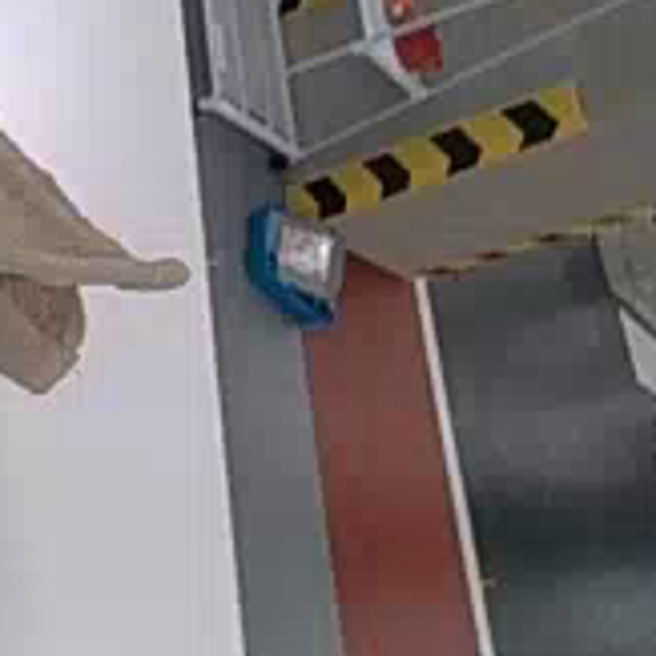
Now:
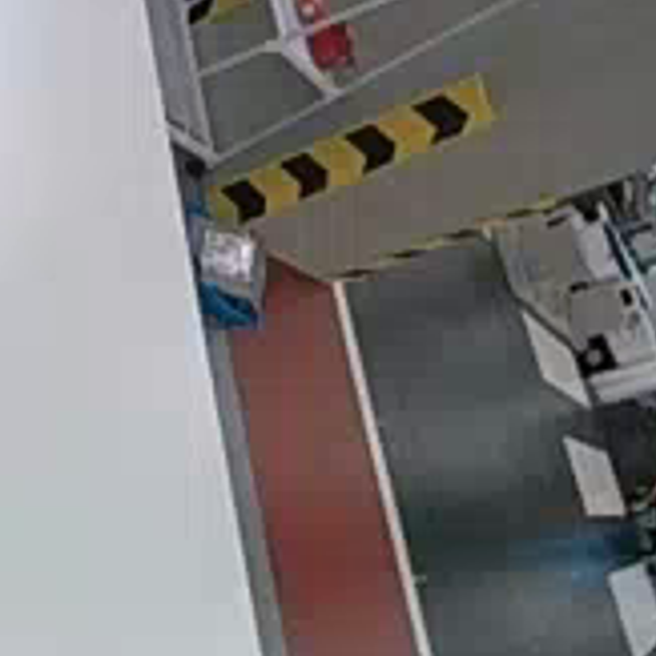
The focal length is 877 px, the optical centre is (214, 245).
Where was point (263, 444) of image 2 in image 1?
[332, 442]
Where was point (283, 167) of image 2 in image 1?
[365, 166]
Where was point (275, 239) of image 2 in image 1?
[355, 236]
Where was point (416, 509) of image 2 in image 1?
[488, 510]
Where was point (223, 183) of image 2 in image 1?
[304, 179]
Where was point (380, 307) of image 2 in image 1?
[463, 306]
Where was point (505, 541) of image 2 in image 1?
[583, 548]
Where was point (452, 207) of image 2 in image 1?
[539, 211]
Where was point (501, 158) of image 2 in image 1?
[593, 166]
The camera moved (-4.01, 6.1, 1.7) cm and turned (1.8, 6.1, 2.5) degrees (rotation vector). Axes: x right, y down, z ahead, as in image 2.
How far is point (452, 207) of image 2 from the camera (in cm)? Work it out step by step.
Match in image 1: (539, 211)
Lens distortion: small
With the camera's turn undone = (539, 211) rotated by (-1.8, -6.1, -2.5) degrees = (435, 228)
Disparity in y = 228 - 207 = 21 px
Pixels from centre = 228 - 245 = -17 px
Depth = (focal length * move down - pixels from centre * move ahead) / disparity = (877 * 6.1 - (-17) * 1.7) / 21 = (5349.7 - (-28.9)) / 21 = 5378.6 / 21 = 256.1 cm
